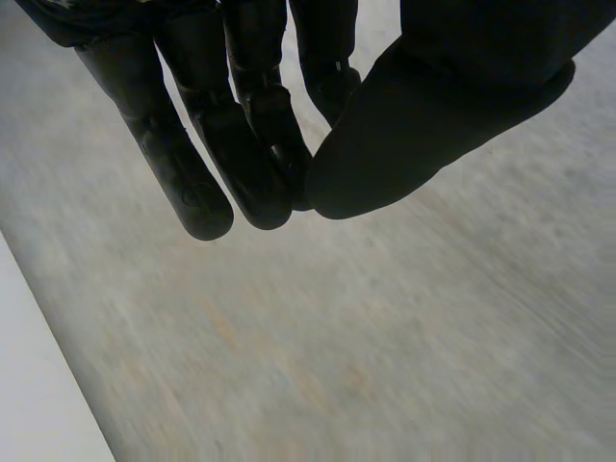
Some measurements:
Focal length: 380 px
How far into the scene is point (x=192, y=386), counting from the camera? Estimated at 54.5 cm.
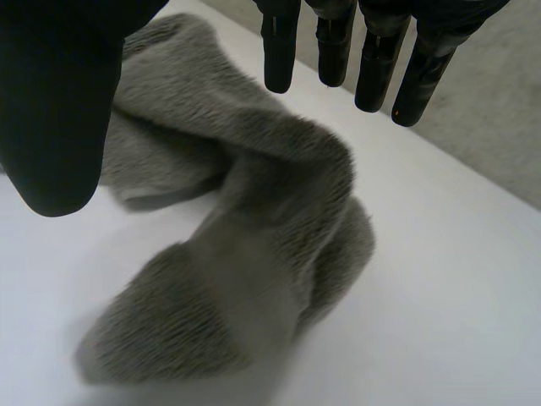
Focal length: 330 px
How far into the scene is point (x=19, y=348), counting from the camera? Estimated at 24.2 cm.
